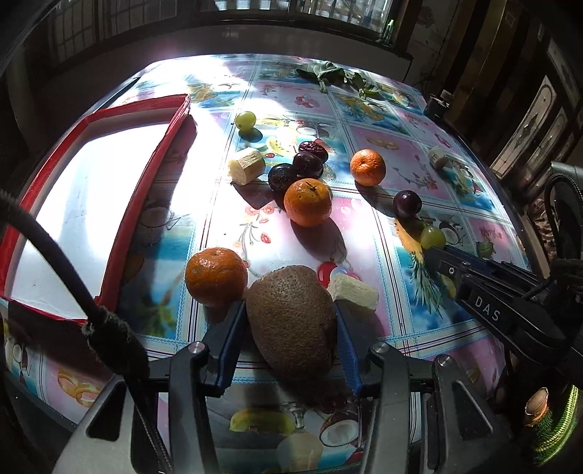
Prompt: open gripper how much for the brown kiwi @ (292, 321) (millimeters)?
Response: 43 millimeters

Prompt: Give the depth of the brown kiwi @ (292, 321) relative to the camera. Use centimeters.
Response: 10.0 centimeters

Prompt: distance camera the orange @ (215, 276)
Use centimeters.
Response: 11.3 centimeters

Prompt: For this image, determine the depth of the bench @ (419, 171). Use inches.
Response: 9.9 inches

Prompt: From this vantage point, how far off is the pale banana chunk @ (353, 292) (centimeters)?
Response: 12.4 centimeters

